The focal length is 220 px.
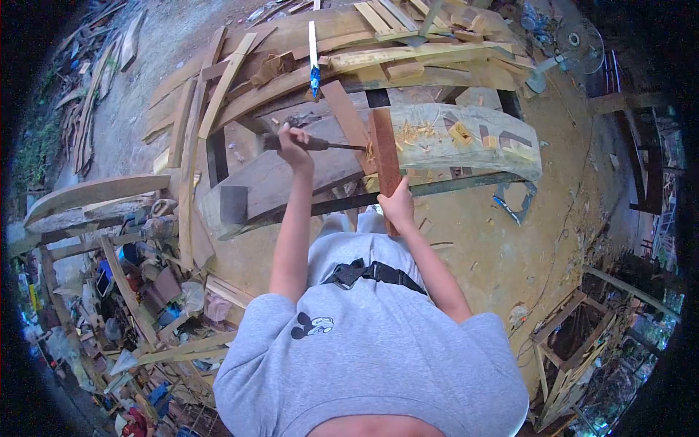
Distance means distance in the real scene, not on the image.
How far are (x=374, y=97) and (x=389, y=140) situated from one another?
238 millimetres

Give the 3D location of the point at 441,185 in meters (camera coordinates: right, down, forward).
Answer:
(0.265, -0.118, 0.605)

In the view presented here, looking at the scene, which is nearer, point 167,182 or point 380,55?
point 380,55

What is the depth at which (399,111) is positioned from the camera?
51.0cm

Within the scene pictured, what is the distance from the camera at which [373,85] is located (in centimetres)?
55.2

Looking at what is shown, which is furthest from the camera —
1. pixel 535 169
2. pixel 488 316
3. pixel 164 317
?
pixel 164 317

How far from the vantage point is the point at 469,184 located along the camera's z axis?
590 millimetres

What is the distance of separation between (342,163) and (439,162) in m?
0.24

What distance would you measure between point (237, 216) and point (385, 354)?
488 mm

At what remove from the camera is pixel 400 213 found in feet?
1.47

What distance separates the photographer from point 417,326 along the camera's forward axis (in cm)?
23.7

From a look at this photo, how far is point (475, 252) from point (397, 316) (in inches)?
49.84

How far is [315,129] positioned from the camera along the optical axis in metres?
0.50

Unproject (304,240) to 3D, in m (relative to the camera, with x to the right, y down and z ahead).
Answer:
(-0.082, 0.026, 0.398)

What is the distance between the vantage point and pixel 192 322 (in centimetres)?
122.9

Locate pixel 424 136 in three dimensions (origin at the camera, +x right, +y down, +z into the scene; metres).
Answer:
(0.184, -0.224, 0.508)

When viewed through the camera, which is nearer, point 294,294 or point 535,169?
point 294,294

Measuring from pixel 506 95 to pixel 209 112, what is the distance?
3.397ft

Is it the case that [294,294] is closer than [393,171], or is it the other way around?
[294,294]

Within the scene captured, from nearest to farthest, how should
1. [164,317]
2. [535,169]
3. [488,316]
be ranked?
[488,316] < [535,169] < [164,317]

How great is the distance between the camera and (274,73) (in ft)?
1.61

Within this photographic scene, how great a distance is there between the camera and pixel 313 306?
28.4 cm

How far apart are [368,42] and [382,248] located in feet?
1.92
